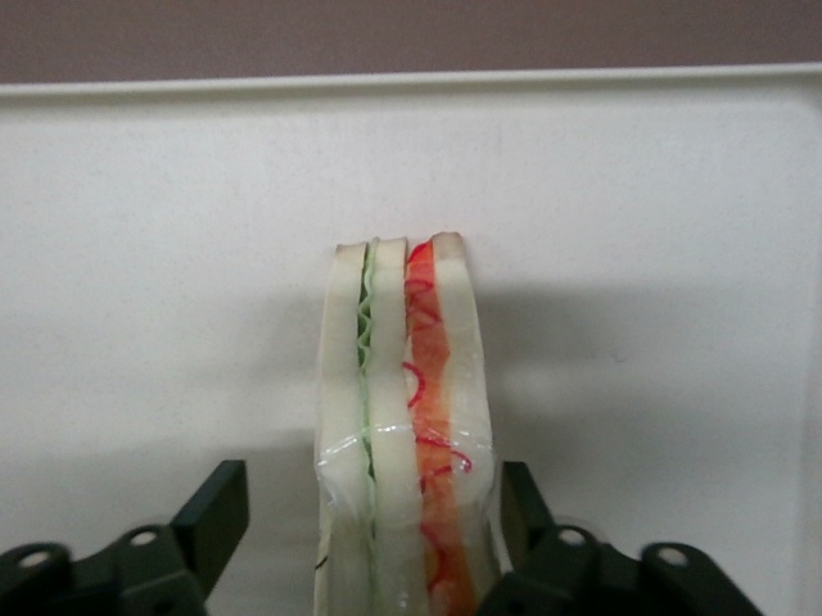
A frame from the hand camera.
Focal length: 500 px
[INFO] fingertip line-up move for the cream tray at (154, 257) (millimetres; positive means right and up): (-84, 69)
[INFO] fingertip line-up move for the sandwich (millimetres; count right and up as positive): (9, 27)
[INFO] fingertips to the cream tray along approach axis (millimetres): 32
